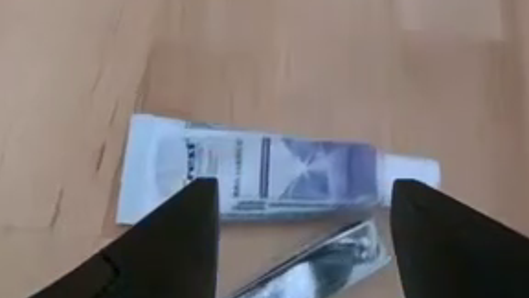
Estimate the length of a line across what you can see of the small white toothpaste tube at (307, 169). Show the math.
Actual size ≈ 10.4 cm
Endpoints: (123, 169), (438, 169)
Size in pixels = 438 - 123 = 315 px
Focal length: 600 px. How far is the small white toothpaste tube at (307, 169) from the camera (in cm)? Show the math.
Depth = focal length × actual size / size in pixels = 600 × 10.4 / 315 = 19.8 cm
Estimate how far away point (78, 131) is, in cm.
20.2
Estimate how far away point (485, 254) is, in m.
0.074
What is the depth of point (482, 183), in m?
0.204
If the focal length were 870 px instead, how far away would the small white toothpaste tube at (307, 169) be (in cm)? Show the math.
Depth = focal length × actual size / size in pixels = 870 × 10.4 / 315 = 28.7 cm
